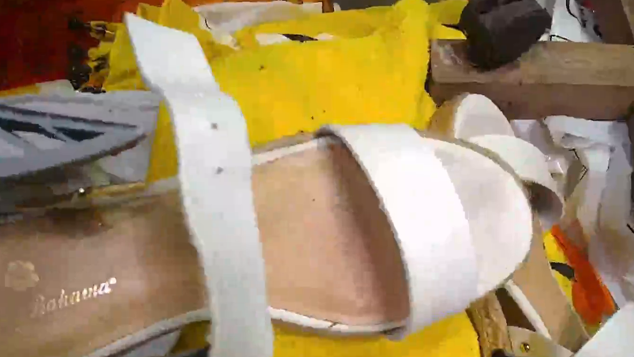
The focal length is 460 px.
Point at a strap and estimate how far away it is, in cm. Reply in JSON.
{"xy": [420, 204], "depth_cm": 17.3}
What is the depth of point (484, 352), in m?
0.257
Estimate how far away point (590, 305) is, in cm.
32.9
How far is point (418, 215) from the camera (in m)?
0.172
